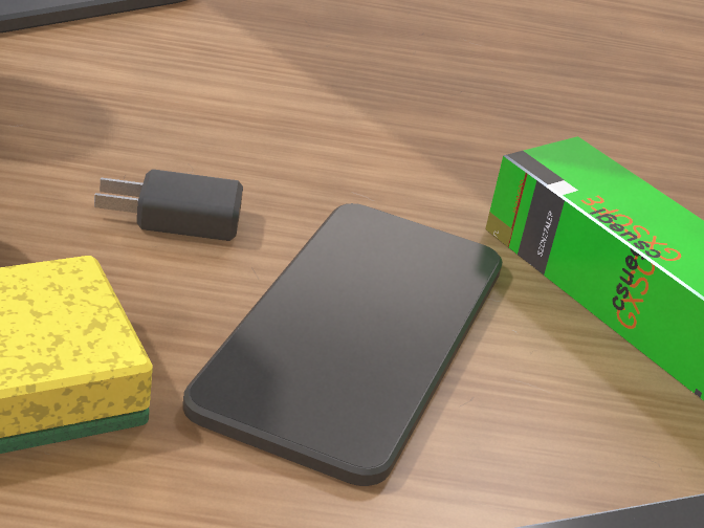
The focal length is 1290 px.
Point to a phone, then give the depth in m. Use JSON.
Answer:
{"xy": [347, 345], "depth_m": 0.480}

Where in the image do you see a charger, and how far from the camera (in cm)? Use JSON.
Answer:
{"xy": [177, 203], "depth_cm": 52.9}

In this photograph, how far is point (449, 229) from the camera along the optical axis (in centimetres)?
57.3

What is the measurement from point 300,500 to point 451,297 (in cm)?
12.7

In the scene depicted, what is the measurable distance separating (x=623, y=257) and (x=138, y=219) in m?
0.20

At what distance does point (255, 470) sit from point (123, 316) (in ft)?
0.23

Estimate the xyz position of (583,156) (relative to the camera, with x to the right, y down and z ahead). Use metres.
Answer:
(0.101, -0.047, 0.564)

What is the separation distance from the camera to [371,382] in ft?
1.52

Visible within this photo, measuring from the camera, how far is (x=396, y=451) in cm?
43.7

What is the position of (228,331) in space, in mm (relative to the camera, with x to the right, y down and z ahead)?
(-47, 26, 490)

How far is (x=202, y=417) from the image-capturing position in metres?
0.44

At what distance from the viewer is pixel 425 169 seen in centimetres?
61.6

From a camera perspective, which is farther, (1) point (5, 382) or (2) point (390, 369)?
(2) point (390, 369)

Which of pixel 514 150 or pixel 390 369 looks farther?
pixel 514 150

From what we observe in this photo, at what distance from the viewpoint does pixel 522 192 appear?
1.808 feet

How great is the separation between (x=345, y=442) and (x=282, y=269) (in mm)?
113

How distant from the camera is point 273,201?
571 millimetres

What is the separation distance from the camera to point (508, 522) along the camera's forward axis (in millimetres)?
427
